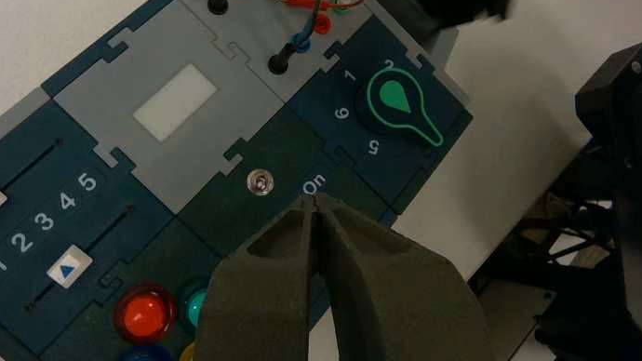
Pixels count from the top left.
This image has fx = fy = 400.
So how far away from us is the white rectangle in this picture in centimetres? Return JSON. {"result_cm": 25.1}
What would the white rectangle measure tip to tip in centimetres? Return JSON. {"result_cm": 4.9}
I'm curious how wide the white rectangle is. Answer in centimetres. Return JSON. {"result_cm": 2.5}
